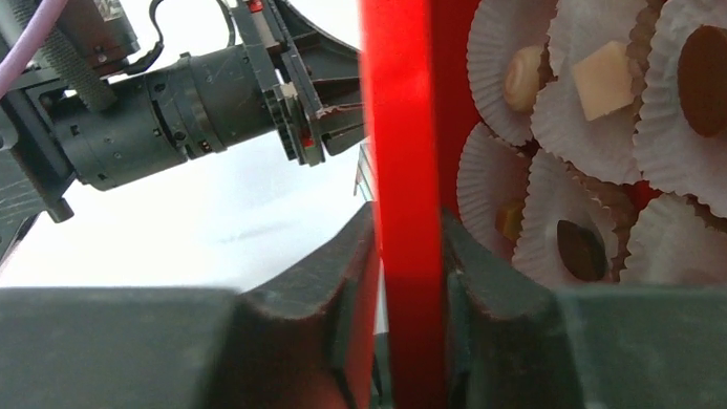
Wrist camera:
Scanning sideways across the image, starting from which edge, left or right, would the cream cube at [603, 79] turn up sooner? -> Right
Say someone nudges the cream cube at [603, 79] straight away from the middle of the picture. Would it slide left or right? -> Right
